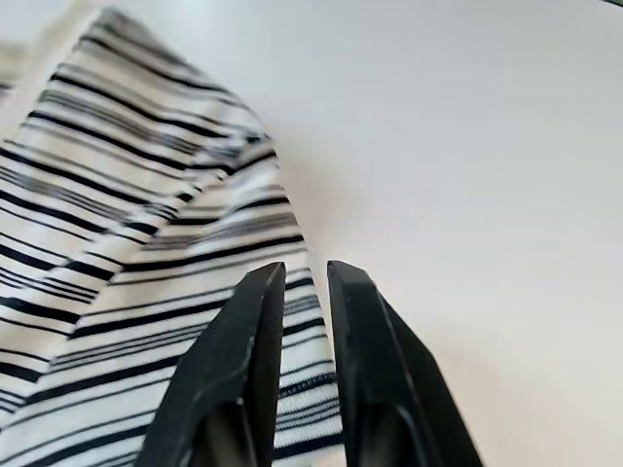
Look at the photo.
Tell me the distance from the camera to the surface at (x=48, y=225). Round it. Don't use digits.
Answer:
six inches
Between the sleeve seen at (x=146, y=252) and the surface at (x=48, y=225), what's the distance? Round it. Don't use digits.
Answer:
two inches
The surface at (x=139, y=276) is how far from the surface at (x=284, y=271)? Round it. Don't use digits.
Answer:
four inches
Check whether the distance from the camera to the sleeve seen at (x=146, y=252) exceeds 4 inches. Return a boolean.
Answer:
true
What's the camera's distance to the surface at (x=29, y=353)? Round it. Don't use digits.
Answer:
five inches
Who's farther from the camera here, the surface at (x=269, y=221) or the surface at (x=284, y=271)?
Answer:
the surface at (x=269, y=221)
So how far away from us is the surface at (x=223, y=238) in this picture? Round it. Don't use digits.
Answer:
six inches
